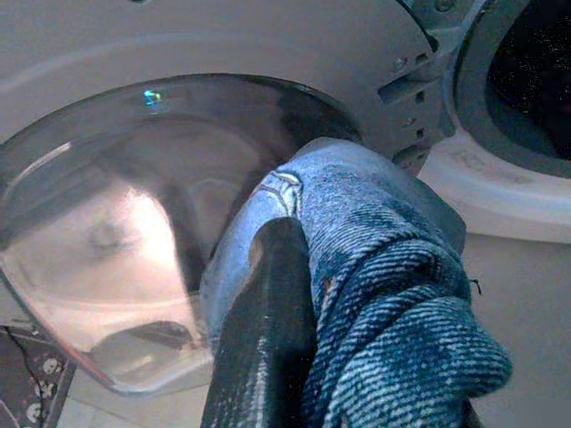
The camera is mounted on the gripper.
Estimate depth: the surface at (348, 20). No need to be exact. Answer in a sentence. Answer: The depth of the surface at (348, 20) is 21 cm.
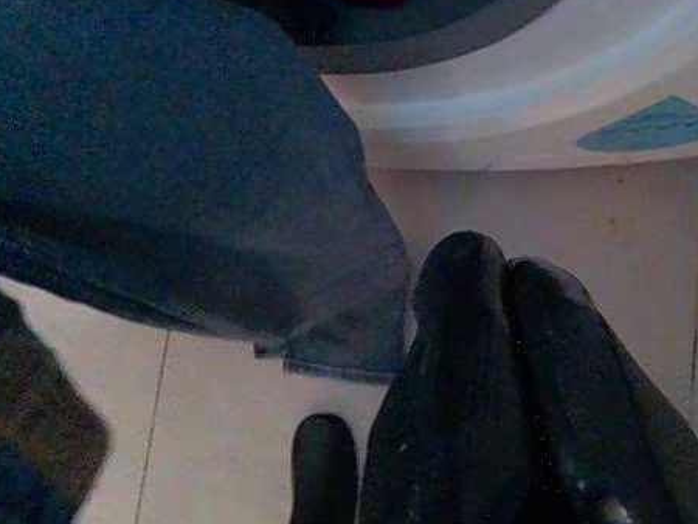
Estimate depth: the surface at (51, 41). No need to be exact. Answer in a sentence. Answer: The depth of the surface at (51, 41) is 20 cm.
